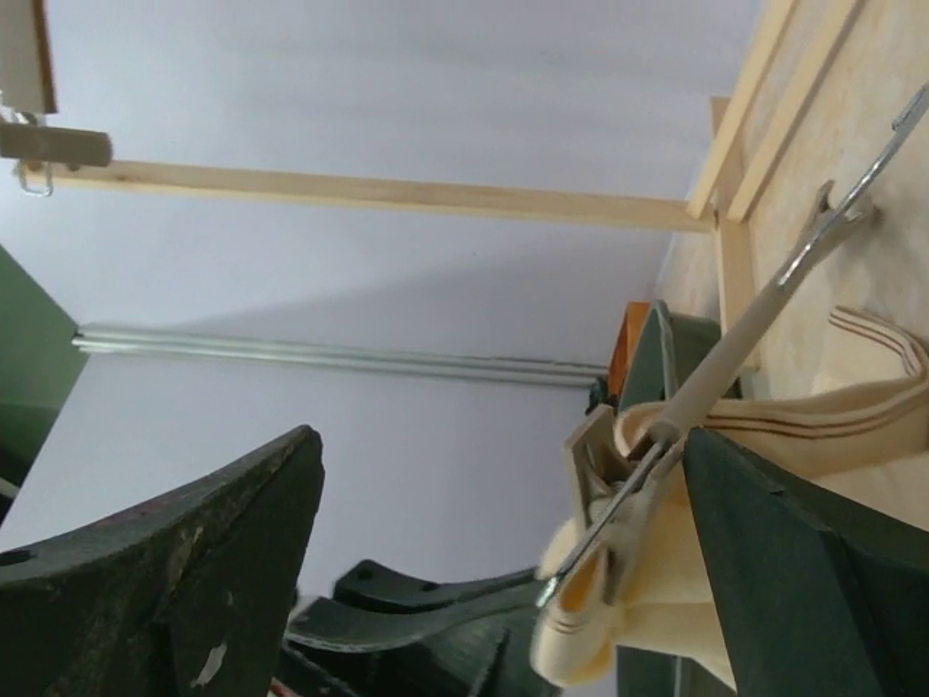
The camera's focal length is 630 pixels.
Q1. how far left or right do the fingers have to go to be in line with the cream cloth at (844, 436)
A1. right: 5 inches

